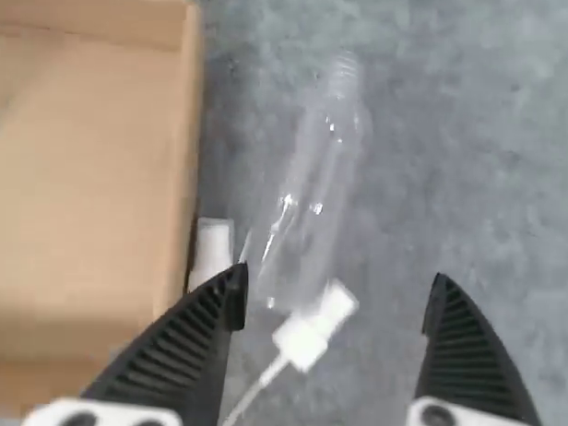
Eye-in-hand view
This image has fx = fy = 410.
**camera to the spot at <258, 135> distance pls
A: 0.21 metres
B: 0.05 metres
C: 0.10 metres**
A

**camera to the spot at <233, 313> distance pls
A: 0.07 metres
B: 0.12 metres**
B

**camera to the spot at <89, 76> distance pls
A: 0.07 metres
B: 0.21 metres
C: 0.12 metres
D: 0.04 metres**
B

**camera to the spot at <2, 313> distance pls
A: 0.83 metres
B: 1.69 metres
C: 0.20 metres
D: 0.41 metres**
C

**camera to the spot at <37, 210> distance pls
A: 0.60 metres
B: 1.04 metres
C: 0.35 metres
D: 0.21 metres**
D

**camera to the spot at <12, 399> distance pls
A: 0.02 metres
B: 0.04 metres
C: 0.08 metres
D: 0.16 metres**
D

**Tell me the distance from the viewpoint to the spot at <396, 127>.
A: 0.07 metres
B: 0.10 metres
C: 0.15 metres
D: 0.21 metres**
D

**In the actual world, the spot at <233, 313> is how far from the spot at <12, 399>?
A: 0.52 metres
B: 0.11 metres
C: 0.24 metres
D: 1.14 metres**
B

